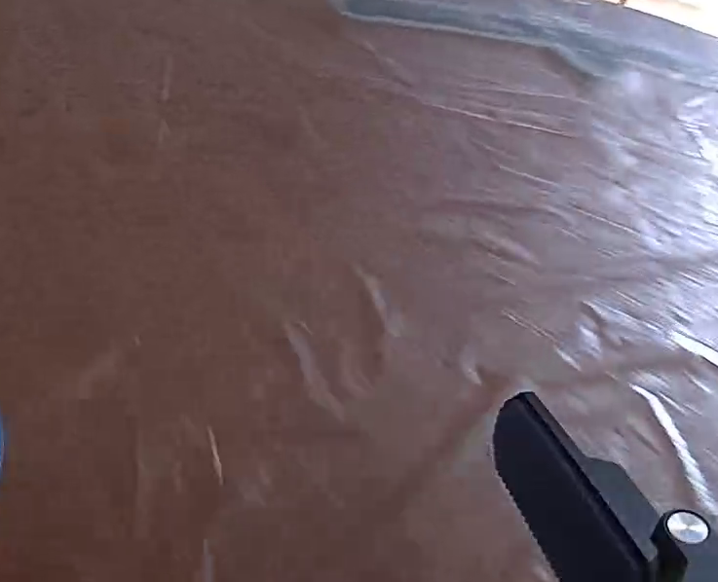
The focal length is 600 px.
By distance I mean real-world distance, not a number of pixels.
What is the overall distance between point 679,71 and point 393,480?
0.282m

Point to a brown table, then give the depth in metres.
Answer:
(153,236), 0.152 metres

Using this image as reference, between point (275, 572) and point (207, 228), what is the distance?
0.091 metres

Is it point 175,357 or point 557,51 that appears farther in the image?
point 557,51

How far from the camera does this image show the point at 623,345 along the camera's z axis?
0.168 m

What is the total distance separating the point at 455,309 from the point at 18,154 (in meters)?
0.136

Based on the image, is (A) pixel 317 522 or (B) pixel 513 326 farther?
(B) pixel 513 326

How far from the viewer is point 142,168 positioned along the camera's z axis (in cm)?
16.5

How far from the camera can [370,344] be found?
150mm

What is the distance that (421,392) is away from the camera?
0.476 ft

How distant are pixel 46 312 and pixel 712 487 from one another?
189 millimetres

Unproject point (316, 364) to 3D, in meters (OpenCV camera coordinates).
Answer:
(-0.010, 0.018, 0.143)

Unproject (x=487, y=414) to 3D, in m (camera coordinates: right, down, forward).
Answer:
(0.033, 0.031, 0.146)

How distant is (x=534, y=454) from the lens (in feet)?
0.340

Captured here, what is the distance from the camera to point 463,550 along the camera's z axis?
12.5cm

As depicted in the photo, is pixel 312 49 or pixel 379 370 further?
pixel 312 49

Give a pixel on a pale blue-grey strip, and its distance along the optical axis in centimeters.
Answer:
(485, 23), 25.8 centimeters

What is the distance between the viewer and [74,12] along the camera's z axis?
7.98 inches

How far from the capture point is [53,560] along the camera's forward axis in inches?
4.03
